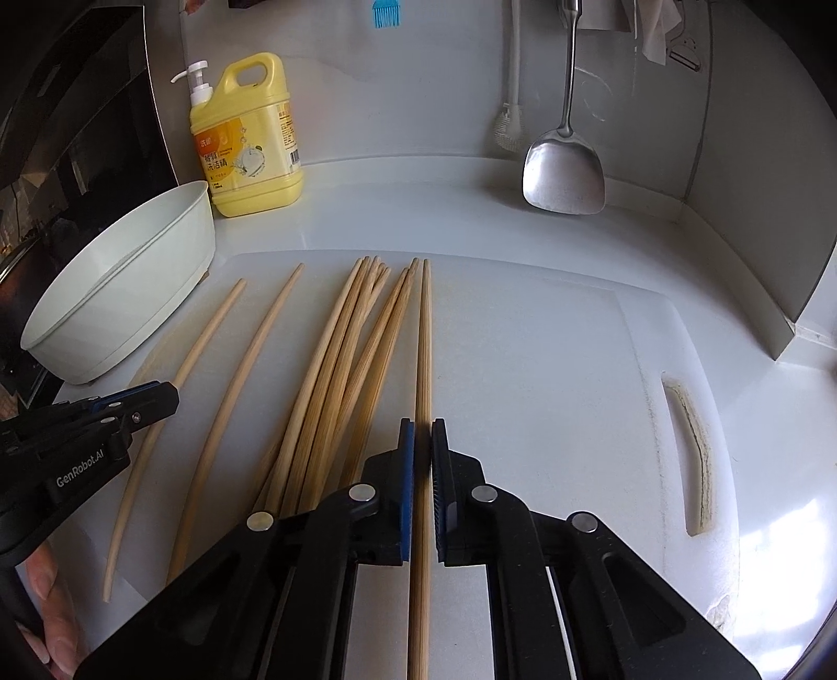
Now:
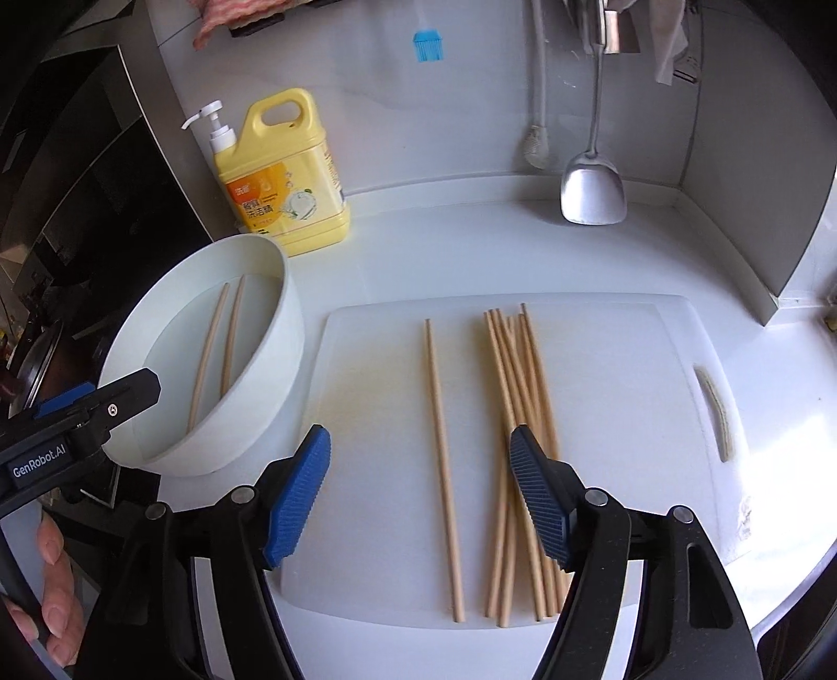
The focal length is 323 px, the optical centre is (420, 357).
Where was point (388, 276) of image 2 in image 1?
[304, 233]
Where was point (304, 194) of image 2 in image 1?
[255, 151]
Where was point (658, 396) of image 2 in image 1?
[590, 405]
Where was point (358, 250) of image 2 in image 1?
[295, 212]
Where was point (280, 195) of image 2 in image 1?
[234, 149]
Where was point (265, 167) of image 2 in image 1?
[225, 121]
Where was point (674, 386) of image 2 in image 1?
[623, 398]
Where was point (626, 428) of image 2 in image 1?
[511, 440]
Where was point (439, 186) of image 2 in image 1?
[398, 162]
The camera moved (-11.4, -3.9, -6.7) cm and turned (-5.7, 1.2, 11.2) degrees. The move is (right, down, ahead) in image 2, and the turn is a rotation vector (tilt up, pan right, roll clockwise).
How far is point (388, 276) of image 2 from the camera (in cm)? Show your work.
Match in image 1: (304, 233)
Lens distortion: too large to triangulate
Depth by eye ≈ 34.6 cm
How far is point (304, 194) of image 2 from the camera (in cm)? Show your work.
Match in image 1: (255, 151)
Lens distortion: too large to triangulate
Depth by eye ≈ 32.8 cm
